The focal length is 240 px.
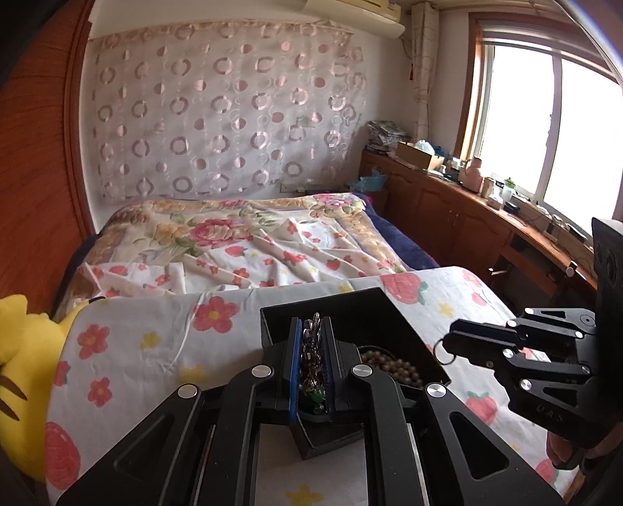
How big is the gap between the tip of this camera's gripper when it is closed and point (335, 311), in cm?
10.7

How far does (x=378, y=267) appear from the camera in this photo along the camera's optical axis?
774 millimetres

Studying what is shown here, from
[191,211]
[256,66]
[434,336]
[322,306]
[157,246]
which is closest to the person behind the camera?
[322,306]

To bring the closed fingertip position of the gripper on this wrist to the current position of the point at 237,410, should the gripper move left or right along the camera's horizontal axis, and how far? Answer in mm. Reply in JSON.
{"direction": "left", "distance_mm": 22}

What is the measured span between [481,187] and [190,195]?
220.0 cm

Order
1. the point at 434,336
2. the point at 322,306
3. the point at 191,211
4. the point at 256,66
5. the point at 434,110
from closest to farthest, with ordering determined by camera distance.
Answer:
1. the point at 322,306
2. the point at 434,336
3. the point at 191,211
4. the point at 256,66
5. the point at 434,110

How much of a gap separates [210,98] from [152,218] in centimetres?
110.8

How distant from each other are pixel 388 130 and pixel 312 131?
2.255ft

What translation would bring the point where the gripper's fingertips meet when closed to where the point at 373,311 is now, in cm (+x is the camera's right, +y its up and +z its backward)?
(6.6, -1.5, -11.6)

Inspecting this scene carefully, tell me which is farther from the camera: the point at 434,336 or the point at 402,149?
the point at 402,149

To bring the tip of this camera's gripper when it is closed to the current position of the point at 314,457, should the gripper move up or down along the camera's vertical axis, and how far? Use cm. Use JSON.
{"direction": "down", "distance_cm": 12.2}

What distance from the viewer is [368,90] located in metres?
1.67

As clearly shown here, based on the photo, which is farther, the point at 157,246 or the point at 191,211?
the point at 191,211

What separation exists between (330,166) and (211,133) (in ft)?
3.44

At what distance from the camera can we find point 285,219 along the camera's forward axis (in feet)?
3.51

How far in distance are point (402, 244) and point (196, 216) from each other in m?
0.97

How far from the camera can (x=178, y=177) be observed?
1598 millimetres

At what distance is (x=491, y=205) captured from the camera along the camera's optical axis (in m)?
1.11

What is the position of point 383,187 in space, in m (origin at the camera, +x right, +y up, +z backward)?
(0.587, 0.631, -1.824)

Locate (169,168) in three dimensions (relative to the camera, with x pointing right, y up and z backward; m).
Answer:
(-1.103, 0.753, -1.527)

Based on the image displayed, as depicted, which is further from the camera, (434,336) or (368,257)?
(368,257)

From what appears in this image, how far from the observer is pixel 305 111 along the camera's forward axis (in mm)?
1647

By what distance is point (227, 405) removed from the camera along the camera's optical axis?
2.43 inches

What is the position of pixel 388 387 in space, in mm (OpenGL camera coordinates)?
(26, -41, -71)

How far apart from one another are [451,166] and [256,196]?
162.3 cm

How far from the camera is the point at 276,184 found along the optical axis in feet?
6.46

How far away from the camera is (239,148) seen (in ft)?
5.47
